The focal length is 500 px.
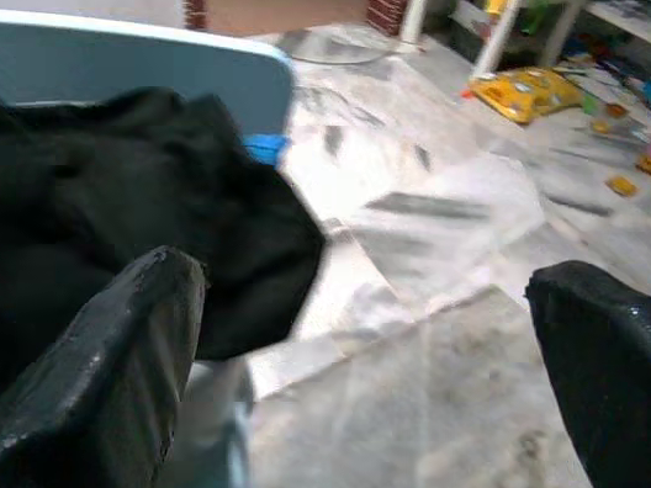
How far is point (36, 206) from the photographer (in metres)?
0.285

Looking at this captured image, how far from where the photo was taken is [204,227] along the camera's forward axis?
12.62 inches

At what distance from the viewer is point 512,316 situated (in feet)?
3.535

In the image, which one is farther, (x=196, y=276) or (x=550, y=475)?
(x=550, y=475)

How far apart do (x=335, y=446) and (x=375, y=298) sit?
330mm

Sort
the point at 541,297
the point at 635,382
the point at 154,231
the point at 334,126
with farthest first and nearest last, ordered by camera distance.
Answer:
the point at 334,126 > the point at 154,231 > the point at 541,297 > the point at 635,382

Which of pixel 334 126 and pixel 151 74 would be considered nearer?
pixel 151 74

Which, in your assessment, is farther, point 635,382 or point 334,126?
point 334,126

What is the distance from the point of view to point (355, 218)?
1.209 meters

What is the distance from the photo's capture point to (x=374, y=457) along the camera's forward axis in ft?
2.725

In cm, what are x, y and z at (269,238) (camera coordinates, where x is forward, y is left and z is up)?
(33.9, 3.8, 0.4)

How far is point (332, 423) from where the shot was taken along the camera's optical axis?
86.1 cm

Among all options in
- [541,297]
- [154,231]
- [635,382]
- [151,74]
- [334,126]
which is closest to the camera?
[635,382]

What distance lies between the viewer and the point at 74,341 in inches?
2.52

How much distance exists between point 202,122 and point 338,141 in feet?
3.472

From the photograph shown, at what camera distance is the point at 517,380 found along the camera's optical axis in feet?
3.185

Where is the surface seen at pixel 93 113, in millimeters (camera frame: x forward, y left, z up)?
(436, 202, 113)

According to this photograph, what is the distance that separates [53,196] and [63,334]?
0.837ft

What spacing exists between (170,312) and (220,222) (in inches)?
9.92

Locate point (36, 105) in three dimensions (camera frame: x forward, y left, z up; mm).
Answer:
(433, 249, 119)

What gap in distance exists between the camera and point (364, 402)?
895 millimetres

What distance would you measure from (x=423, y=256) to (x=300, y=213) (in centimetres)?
85.0

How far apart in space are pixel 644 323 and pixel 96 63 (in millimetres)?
481
